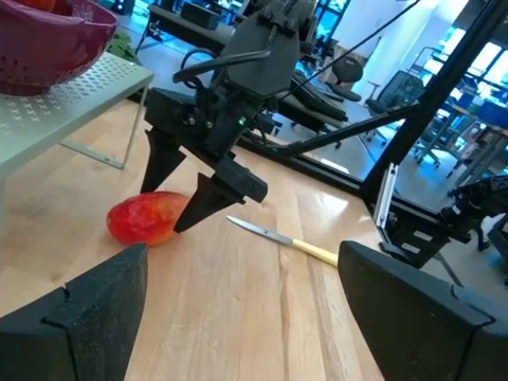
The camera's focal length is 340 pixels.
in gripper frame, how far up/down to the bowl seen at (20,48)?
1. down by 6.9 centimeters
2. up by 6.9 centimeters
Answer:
2
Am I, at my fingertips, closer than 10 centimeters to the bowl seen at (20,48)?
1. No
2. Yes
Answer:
1
